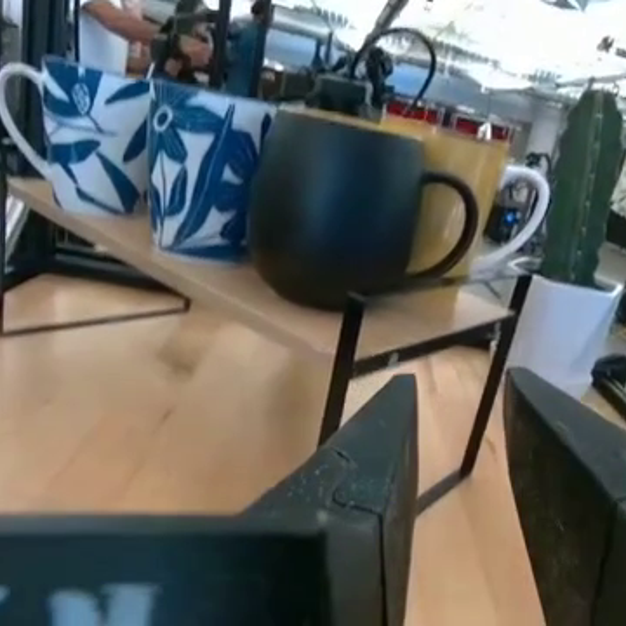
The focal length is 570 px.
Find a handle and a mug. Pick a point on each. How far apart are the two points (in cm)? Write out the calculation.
Handle: pixel (19, 70), depth ≈ 38.7 cm
Mug: pixel (93, 164), depth ≈ 39.4 cm
Difference across the image ≈ 7.9 cm
Depth difference = 39.4 − 38.7 = 0.7 cm
Straight-line distance = √(difference across the image² + depth difference²) = √(7.9² + 0.7²) = 7.9 cm
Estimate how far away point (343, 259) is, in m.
0.303
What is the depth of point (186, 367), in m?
0.539
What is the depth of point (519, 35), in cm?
469.7
